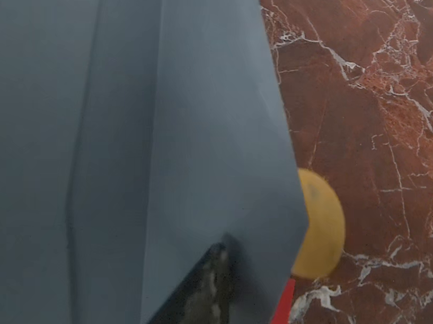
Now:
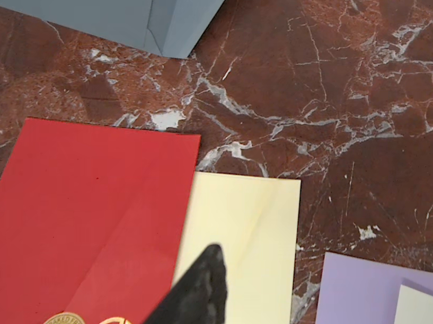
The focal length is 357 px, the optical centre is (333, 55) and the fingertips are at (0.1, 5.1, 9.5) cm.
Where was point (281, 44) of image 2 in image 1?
[366, 164]
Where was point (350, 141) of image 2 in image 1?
[432, 289]
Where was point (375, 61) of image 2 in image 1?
out of view
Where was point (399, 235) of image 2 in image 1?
out of view
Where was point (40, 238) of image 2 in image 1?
out of view
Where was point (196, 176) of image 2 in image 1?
out of view
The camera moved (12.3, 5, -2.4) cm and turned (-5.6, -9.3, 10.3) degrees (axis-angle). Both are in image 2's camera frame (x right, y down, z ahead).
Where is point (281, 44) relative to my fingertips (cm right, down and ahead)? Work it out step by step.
Match in image 1: (366, 164)
Lens distortion: small
Without the rotation = (366, 164) rotated by (5.6, 9.3, -10.3) degrees = (440, 117)
Shift in x = 440 − 281 = 159 px
Pixels from centre = 440 − 333 = 107 px
Depth = (focal length × move right − pixels from centre × move ahead) ÷ shift = (357 × 12.3 − 107 × (-2.4)) ÷ 159 = (4391.1 − (-256.8)) ÷ 159 = 4647.9 ÷ 159 = 29.2 cm
Right of the camera = (x − centre x) × depth ÷ focal length = (281 − 333) × 29.2 ÷ 357 = -4.3 cm
Down from the camera = (y − centre y) × depth ÷ focal length = (44 − 55) × 29.2 ÷ 357 = -0.9 cm
Offset = (right, down, depth) − fingertips = (-4.3, -0.9, 29.2) − (0.1, 5.1, 9.5) = (-4.4, -6.0, 19.7) cm
Would the fingertips close on that exact spot? no
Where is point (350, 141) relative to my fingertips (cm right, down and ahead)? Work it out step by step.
Match in image 1: (432, 289)
Lens distortion: small
Without the rotation = (432, 289) rotated by (5.6, 9.3, -10.3) degrees = (529, 230)
Shift in x = 529 − 350 = 179 px
Pixels from centre = 529 − 333 = 196 px
Depth = (focal length × move right − pixels from centre × move ahead) ÷ shift = (357 × 12.3 − 196 × (-2.4)) ÷ 179 = (4391.1 − (-470.4)) ÷ 179 = 4861.5 ÷ 179 = 27.2 cm
Right of the camera ≈ 1.2 cm
Down from the camera ≈ 6.1 cm
Offset = (right, down, depth) − fingertips = (1.2, 6.1, 27.2) − (0.1, 5.1, 9.5) = (1.1, 1.0, 17.7) cm
Would the fingertips close on that exact spot? no
